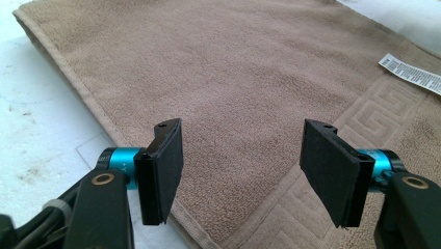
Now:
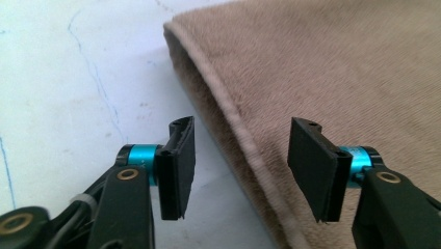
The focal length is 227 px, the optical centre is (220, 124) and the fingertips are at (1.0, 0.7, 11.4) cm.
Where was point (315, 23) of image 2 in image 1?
[134, 3]
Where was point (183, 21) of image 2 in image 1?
[28, 11]
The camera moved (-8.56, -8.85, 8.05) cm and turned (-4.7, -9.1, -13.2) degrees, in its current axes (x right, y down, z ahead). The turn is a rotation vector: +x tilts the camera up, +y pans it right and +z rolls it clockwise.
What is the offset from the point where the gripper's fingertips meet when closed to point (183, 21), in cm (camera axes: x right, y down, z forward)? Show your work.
Same point in image 1: (28, 11)
Lens distortion: small
With the camera's turn undone = (28, 11) rotated by (4.7, 9.1, 13.2) degrees = (105, -35)
Disparity in x = 105 - 183 = -78 px
Pixels from centre = 105 - 220 = -115 px
Depth = (focal length * move right - pixels from centre * move ahead) / disparity = (227 * (-8.56) - (-115) * 8.05) / (-78) = (-1943.12 - (-925.75)) / (-78) = -1017.37 / (-78) = 13.0 cm
Right of the camera = (x - centre x) * depth / focal length = (183 - 220) * 13.0 / 227 = -2.1 cm
Down from the camera = (y - centre y) * depth / focal length = (21 - 124) * 13.0 / 227 = -5.9 cm
From the fingertips = (right, down, depth) - fingertips = (-2.1, -5.9, 13.0) - (1.0, 0.7, 11.4) = (-3.1, -6.6, 1.6) cm
Between the fingers? no
